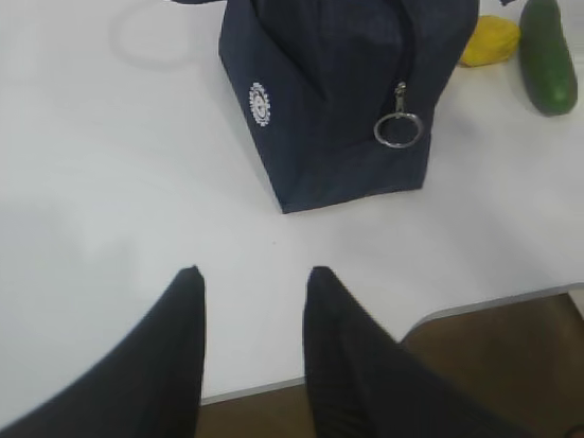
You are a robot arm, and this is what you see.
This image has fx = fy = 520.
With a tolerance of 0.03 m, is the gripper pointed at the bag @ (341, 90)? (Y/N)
N
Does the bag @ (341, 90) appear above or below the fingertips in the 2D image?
above
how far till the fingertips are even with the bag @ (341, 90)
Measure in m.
0.204 m
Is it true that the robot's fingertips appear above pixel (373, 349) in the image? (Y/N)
Y
